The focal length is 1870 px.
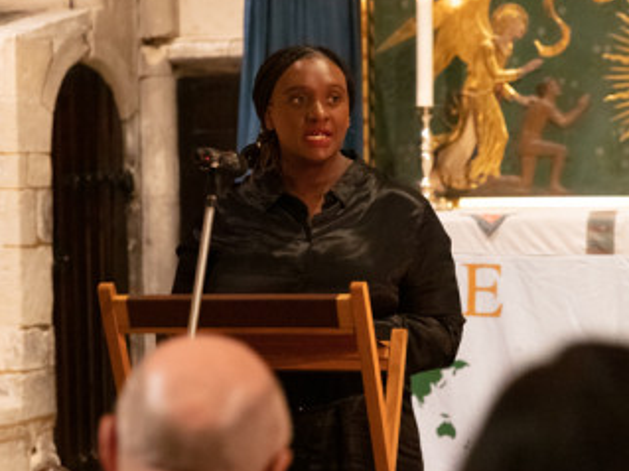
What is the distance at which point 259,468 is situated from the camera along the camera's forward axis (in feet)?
5.21

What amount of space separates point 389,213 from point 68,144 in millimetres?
4955

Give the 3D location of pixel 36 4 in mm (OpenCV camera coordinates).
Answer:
(-1236, -1028, 8266)

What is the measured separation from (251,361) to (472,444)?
0.75 ft

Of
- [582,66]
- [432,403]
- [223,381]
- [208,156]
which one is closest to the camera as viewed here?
[223,381]

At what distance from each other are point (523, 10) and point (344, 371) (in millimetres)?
4476

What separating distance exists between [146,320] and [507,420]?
1995 mm

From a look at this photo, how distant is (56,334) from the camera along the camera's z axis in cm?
827

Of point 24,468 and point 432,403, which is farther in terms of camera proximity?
point 24,468

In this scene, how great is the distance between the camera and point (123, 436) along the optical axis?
160cm

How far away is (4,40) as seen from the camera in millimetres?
7702

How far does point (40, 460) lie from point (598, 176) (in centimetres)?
259

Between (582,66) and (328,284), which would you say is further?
(582,66)

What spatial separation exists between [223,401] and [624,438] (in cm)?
36

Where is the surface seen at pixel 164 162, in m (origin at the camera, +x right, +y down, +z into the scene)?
(-0.69, -0.34, 8.64)

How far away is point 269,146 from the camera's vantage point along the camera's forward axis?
3701mm

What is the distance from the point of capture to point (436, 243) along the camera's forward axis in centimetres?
354

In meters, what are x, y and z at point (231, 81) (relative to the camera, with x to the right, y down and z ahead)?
(-0.38, -0.71, 8.60)

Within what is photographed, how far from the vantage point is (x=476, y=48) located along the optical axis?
769 cm

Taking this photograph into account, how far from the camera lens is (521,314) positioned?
257 inches

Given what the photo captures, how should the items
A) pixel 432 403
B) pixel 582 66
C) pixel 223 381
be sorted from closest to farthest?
pixel 223 381 → pixel 432 403 → pixel 582 66

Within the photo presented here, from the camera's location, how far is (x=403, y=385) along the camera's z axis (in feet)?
11.1

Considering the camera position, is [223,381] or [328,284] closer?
[223,381]
